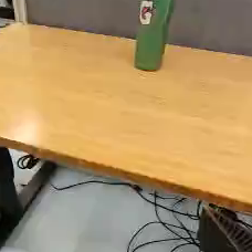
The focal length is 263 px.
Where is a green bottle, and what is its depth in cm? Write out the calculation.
Pixel: (154, 43)
Opposite edges: (139, 16), (170, 22)
Apparent size = √((170 - 139)² + (22 - 16)²) = 32 px
Physical size ≈ 7.2 cm
Depth = focal length × physical size / apparent size = 263 × 7.2 / 32 = 59.2 cm
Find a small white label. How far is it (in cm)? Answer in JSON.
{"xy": [147, 11], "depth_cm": 60.1}
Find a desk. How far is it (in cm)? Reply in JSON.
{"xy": [64, 107], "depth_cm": 54.5}
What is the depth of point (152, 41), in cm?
64.0
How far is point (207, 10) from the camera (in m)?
0.780
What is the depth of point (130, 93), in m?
0.599
